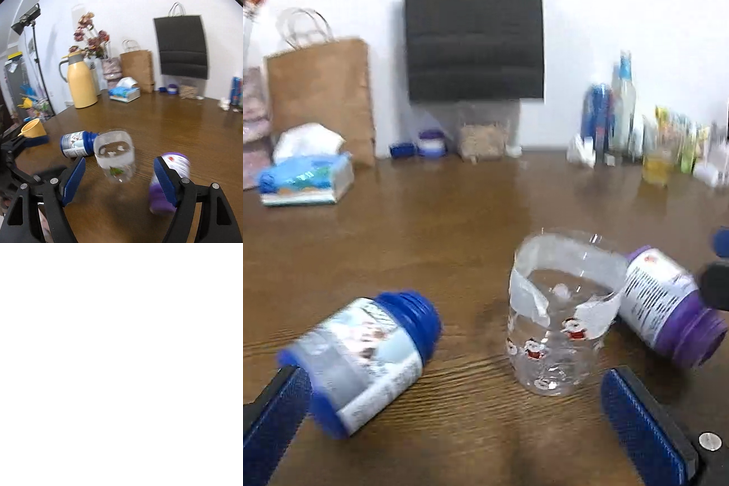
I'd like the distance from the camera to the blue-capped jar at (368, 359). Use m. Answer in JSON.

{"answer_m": 0.165}

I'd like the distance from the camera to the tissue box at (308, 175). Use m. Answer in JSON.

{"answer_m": 0.445}

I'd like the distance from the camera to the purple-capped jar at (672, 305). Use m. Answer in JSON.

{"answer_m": 0.217}

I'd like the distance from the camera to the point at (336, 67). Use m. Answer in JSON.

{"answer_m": 0.541}

